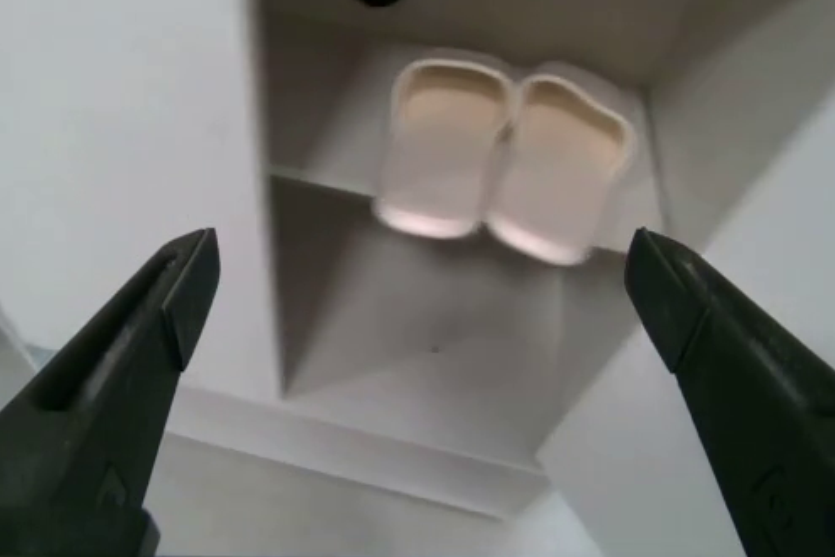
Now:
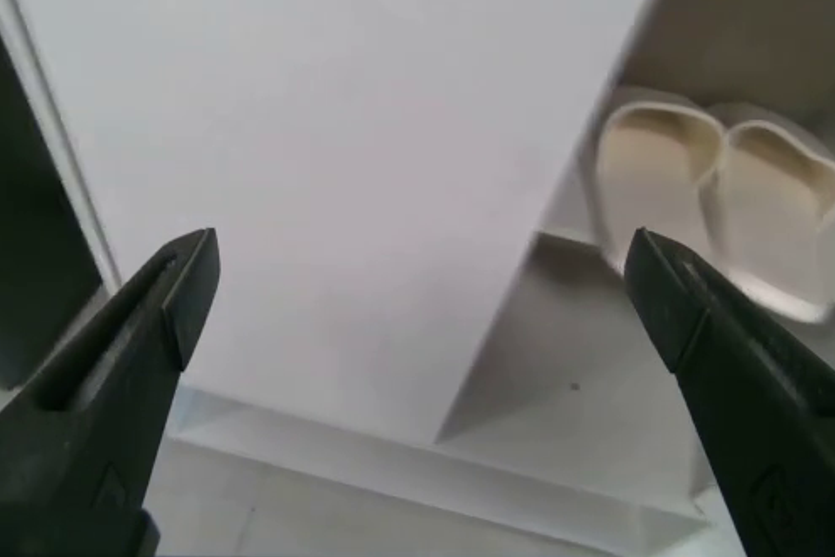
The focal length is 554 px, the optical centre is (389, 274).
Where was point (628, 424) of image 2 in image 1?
[491, 392]
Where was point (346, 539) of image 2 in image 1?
[232, 506]
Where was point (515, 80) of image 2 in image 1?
[172, 26]
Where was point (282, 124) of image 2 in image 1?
[2, 80]
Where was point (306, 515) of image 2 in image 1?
[194, 483]
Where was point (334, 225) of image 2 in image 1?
[86, 180]
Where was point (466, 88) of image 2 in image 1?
[136, 37]
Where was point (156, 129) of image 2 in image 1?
out of view
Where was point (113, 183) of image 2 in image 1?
out of view
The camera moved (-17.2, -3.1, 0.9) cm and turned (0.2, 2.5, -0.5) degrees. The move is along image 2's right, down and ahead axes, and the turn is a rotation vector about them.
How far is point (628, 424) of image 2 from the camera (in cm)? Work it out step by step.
Same point in image 1: (491, 392)
Lens distortion: small
Without the rotation = (491, 392) rotated by (-0.2, -2.5, 0.5) degrees = (465, 394)
Parallax in x = 465 - 628 = -163 px
Pixels from centre = 465 - 389 = 76 px
Depth = (focal length * move right - pixels from centre * move ahead) / parallax = (554 * (-17.2) - 76 * 0.9) / (-163) = (-9528.8 - 68.4) / (-163) = -9597.2 / (-163) = 58.9 cm
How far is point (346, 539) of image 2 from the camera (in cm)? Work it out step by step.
Same point in image 1: (232, 506)
Lens distortion: small
Without the rotation = (232, 506) rotated by (-0.2, -2.5, 0.5) degrees = (203, 510)
Parallax in x = 203 - 346 = -143 px
Pixels from centre = 203 - 389 = -186 px
Depth = (focal length * move right - pixels from centre * move ahead) / parallax = (554 * (-17.2) - (-186) * 0.9) / (-143) = (-9528.8 - (-167.4)) / (-143) = -9361.4 / (-143) = 65.5 cm
